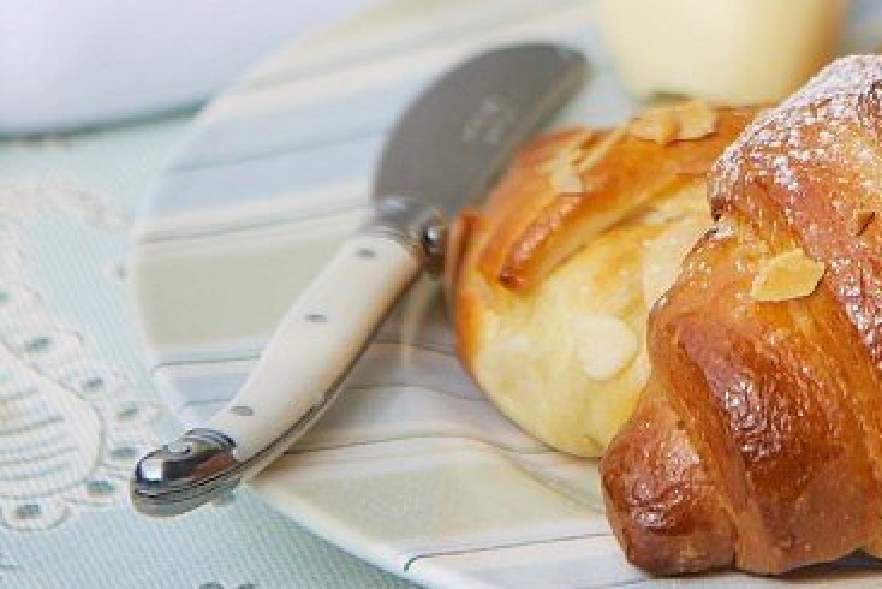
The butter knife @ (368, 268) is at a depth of 0.55 meters.
